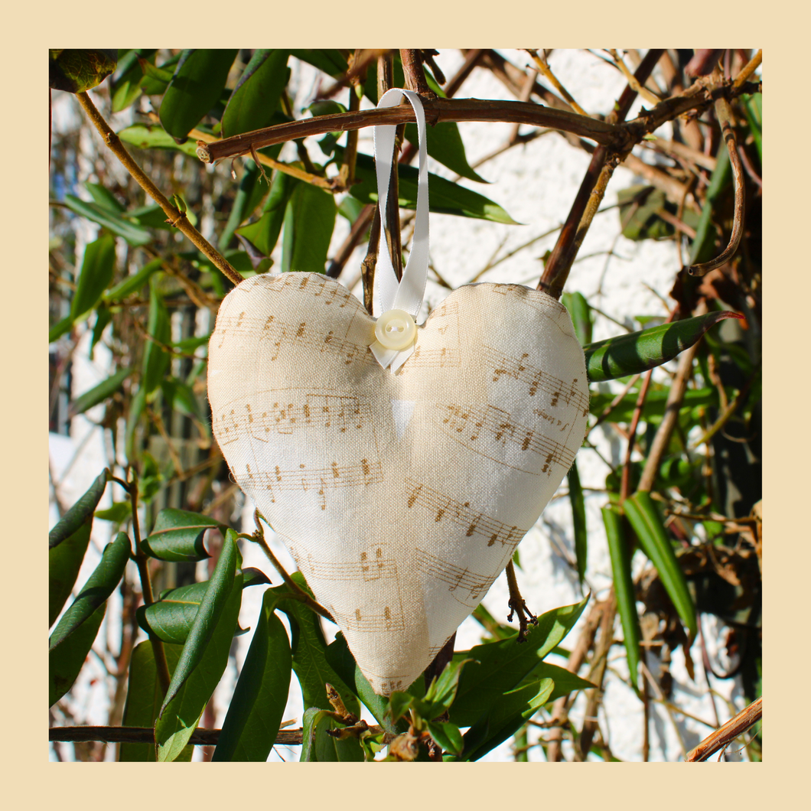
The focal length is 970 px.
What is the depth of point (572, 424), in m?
0.262
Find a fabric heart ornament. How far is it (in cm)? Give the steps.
Location: (395, 447)
Edge pixels: (322, 278), (464, 618)
Size in the image = √((464 − 322)² + (618 − 278)²) = 368 px
True size ≈ 9.9 cm
Depth = focal length × true size / size in the image = 970 × 9.9 / 368 = 26.1 cm
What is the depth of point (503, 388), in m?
0.256
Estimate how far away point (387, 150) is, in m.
0.282
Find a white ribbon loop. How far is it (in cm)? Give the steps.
Location: (419, 245)
Edge pixels: (395, 369), (402, 90)
Size in the image = √((402 − 395)² + (369 − 90)²) = 279 px
True size ≈ 7.9 cm
Depth = focal length × true size / size in the image = 970 × 7.9 / 279 = 27.5 cm
